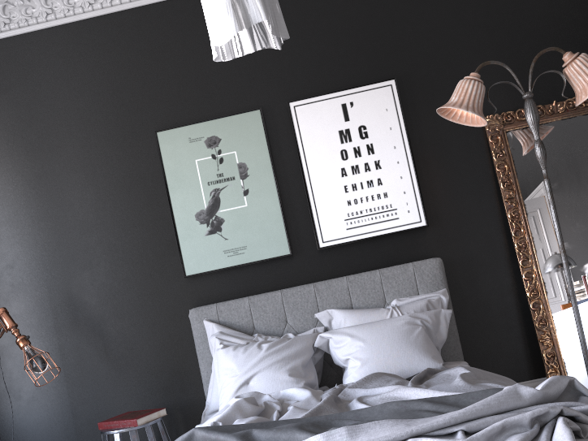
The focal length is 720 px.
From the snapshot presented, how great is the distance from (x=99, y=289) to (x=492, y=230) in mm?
2830

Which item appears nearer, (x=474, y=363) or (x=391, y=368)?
(x=391, y=368)

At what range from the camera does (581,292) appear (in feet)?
16.1

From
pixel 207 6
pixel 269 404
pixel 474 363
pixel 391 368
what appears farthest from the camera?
pixel 474 363

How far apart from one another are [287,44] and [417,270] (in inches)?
73.1

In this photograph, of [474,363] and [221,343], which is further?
[474,363]

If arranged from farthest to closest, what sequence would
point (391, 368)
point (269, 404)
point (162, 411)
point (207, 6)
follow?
point (162, 411) → point (391, 368) → point (269, 404) → point (207, 6)

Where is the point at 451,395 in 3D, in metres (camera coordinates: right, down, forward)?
(0.67, 0.75, 3.07)

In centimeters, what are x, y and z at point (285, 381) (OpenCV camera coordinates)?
(-5, 97, 428)

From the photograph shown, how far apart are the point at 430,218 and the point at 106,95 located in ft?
8.17

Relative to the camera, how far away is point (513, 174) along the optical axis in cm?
504

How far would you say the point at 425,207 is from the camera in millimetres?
5123

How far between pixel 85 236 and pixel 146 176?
0.62 metres

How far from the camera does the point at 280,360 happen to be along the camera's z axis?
4.39 meters

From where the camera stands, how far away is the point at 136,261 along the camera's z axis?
5.15m

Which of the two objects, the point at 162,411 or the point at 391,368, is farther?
the point at 162,411

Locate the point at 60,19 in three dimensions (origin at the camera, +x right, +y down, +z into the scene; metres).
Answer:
(-1.70, -1.46, 5.26)

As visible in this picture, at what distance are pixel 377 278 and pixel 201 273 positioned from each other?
1.24m

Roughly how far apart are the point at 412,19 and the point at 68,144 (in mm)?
2634

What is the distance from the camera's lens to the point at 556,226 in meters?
4.41

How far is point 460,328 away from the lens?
505 cm

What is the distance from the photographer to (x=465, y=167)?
5.14 m

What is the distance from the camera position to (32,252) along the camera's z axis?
17.0 feet
